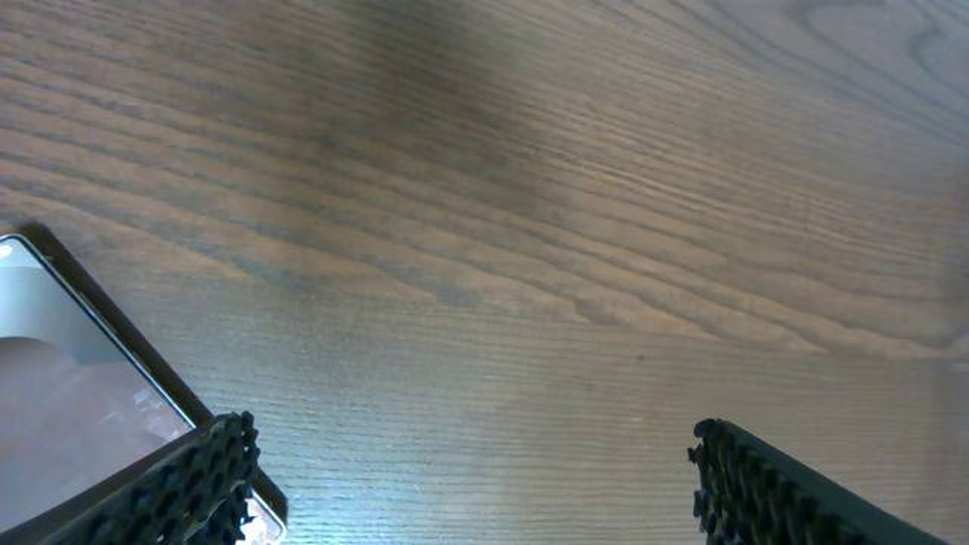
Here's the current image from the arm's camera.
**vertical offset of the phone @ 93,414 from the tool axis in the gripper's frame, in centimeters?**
down by 6.2 cm

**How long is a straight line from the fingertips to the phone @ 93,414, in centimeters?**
around 18.5 cm

